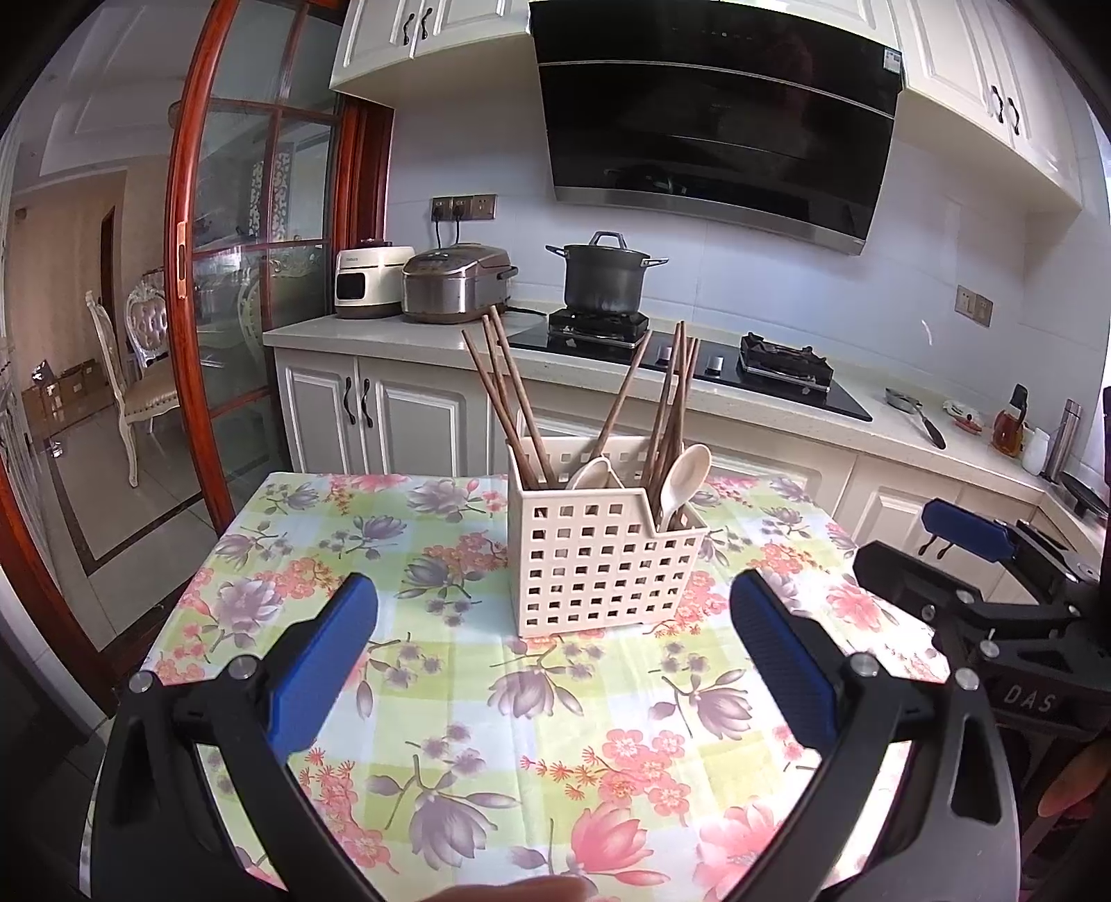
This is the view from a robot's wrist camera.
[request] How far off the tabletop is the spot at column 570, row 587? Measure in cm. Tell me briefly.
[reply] Its height is 6.2 centimeters.
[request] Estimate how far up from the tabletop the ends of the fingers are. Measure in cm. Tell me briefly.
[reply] The drop is 20.0 centimeters.
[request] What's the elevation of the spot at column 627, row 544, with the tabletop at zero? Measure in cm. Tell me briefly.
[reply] It's 10.0 centimeters up.
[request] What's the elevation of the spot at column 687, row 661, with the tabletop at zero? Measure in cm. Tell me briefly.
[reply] Its height is 0.0 centimeters.
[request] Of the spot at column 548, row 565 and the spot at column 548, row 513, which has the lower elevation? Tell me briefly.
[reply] The spot at column 548, row 565 is lower.
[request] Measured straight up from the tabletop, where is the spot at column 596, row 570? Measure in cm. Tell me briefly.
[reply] It's 7.8 centimeters up.
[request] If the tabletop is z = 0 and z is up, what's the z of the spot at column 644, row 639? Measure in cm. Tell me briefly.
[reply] It's 0.0 centimeters up.
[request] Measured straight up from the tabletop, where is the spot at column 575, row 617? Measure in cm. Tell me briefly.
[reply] Its height is 2.2 centimeters.
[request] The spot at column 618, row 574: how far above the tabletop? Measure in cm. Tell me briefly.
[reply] It's 7.2 centimeters up.
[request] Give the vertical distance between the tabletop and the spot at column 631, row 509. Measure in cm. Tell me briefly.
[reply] It's 13.3 centimeters up.
